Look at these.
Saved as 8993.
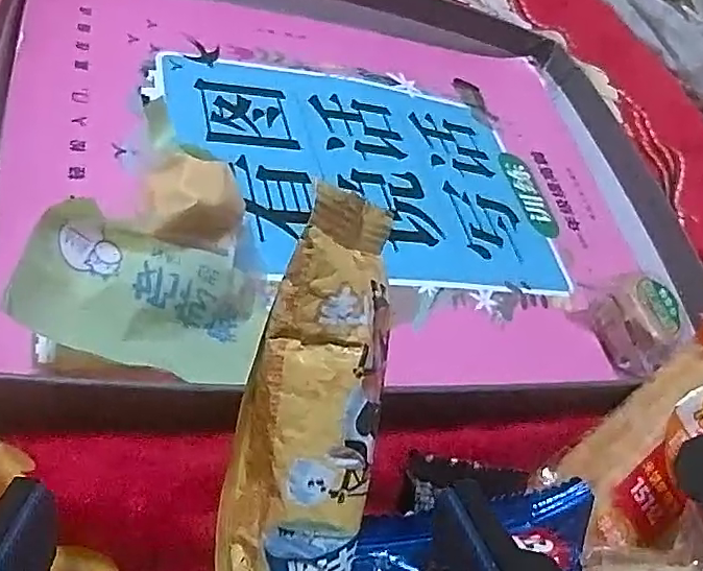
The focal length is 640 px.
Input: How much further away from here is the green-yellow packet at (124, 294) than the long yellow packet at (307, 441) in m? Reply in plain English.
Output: 0.035 metres more distance.
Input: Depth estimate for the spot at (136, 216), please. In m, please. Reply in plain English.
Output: It's about 0.164 metres away.
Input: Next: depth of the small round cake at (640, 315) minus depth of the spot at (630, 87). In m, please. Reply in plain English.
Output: That's about -0.228 metres.
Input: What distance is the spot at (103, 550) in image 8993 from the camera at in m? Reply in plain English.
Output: About 0.132 metres.
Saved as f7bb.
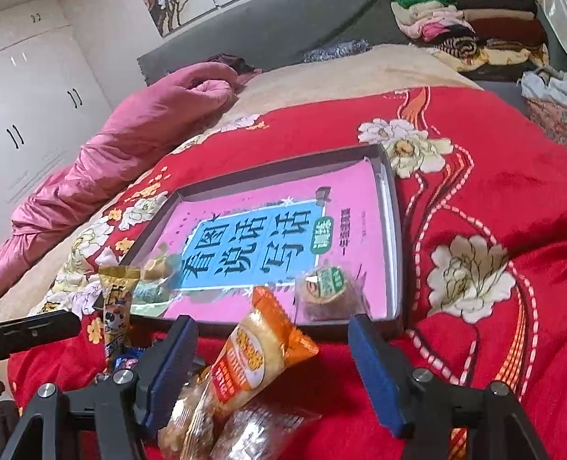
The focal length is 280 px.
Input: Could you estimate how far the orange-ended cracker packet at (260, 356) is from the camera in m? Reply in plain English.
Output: It's 0.131 metres away.
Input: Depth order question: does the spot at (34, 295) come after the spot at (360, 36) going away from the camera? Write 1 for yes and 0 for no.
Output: 0
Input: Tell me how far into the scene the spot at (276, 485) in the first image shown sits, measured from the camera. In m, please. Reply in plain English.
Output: Approximately 0.122 metres.
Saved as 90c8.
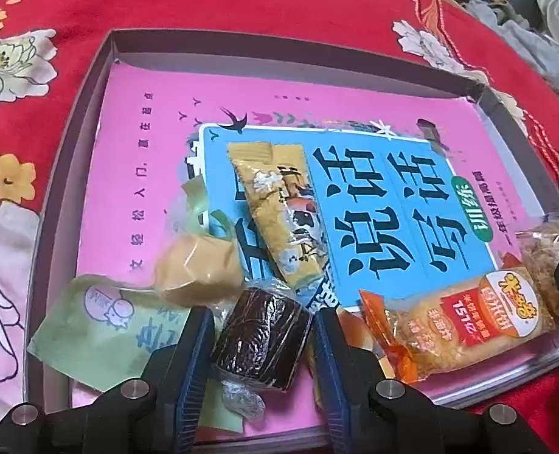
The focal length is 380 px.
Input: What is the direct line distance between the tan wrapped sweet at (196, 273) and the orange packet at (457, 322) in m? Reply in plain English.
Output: approx 0.108 metres
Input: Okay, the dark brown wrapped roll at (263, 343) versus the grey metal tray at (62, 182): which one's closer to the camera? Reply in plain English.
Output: The dark brown wrapped roll is in front.
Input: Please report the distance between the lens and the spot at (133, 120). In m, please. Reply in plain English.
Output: I'd say 0.193 metres.
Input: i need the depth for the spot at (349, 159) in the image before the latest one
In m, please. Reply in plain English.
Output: 0.325 metres.
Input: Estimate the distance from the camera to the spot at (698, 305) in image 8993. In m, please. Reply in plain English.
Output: I'd estimate 0.279 metres.
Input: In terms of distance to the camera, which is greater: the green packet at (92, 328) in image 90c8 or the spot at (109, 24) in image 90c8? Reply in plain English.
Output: The spot at (109, 24) in image 90c8 is further away.
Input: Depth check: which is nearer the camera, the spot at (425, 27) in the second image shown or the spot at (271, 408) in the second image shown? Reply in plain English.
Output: Should be the spot at (271, 408) in the second image shown.
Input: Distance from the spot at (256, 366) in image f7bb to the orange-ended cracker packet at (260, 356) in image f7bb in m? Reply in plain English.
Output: It comes to 0.007 metres.
